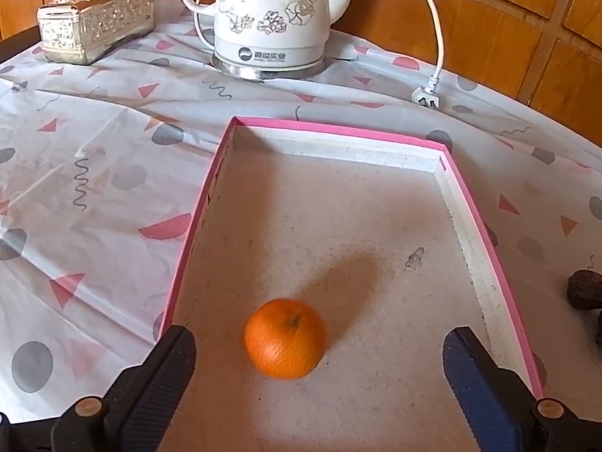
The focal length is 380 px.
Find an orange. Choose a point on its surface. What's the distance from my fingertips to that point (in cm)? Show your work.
Where the fingertips would meet: at (317, 324), depth ~ 13.1 cm
Orange: at (285, 331), depth ~ 16.0 cm
Forward = object depth - fingertip depth = 16.0 - 13.1 = 2.9 cm
Right of the fingertips ~ -1.4 cm
Down from the fingertips ~ 1.2 cm
Straight-line distance = sqrt(forward**2 + right**2 + down**2) = sqrt(2.9**2 + (-1.4)**2 + 1.2**2) = 3.4 cm
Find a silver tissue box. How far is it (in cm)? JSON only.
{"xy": [108, 12], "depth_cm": 41.5}
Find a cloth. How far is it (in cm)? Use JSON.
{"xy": [31, 194], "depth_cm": 23.9}
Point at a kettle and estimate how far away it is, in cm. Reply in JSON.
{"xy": [275, 9], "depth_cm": 36.6}
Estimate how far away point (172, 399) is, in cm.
8.9
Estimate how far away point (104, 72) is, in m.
0.399
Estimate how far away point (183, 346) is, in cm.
10.1
